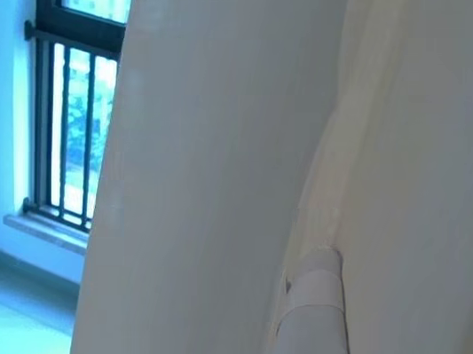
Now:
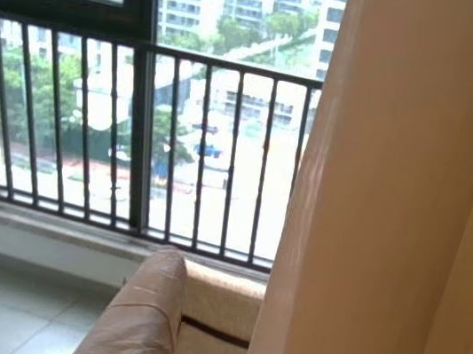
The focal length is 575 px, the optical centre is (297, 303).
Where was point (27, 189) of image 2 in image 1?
[77, 210]
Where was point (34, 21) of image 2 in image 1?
[99, 52]
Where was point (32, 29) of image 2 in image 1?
[99, 60]
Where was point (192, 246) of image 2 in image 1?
hidden
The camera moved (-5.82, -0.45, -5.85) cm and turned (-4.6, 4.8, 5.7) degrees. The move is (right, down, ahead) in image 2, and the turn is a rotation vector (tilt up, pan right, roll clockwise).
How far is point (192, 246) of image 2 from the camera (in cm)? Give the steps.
Match in image 1: hidden, so can't triangulate
Depth by eye ≈ 237.3 cm
